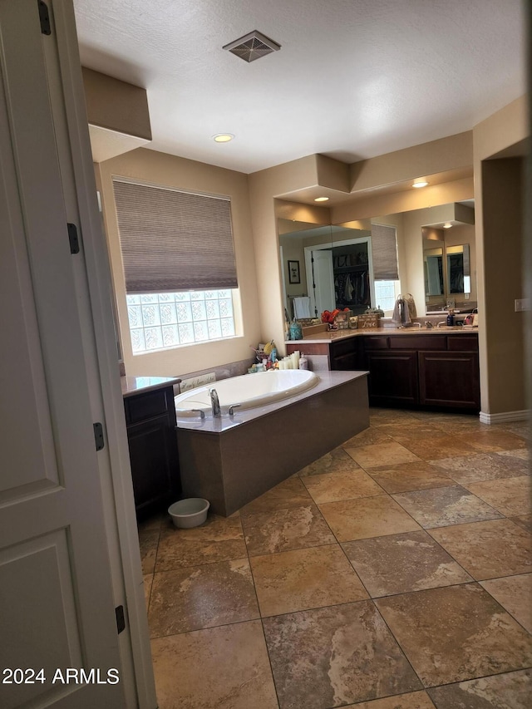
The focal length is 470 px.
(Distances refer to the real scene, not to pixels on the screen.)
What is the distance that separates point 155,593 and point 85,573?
0.94 m

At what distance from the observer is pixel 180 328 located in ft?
14.4

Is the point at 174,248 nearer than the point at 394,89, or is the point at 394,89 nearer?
the point at 394,89

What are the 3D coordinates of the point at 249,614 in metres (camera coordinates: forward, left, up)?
(1.96, 0.07, -1.09)

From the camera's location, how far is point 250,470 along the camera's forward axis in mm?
3037

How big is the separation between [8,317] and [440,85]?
323 cm

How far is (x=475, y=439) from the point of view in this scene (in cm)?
391

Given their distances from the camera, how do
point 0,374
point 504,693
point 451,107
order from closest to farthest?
point 0,374 < point 504,693 < point 451,107

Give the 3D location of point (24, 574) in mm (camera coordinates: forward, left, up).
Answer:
(1229, 636, -580)

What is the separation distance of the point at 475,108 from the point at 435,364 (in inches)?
89.4

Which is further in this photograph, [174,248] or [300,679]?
[174,248]

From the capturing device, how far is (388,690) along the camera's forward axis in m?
1.54

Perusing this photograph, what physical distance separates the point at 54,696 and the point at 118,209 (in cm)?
328

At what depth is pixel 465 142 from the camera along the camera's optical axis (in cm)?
423

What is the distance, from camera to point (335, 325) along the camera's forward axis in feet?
18.3

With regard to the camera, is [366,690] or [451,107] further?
[451,107]

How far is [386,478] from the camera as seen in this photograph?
10.7 ft

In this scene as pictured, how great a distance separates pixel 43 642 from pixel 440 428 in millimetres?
3749

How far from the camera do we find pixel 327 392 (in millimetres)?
3818

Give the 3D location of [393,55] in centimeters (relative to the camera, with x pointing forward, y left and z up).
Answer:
(274, -75, 176)

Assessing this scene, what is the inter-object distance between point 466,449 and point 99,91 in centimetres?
355

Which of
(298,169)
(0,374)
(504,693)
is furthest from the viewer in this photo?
(298,169)

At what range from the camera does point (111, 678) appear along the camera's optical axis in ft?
4.56
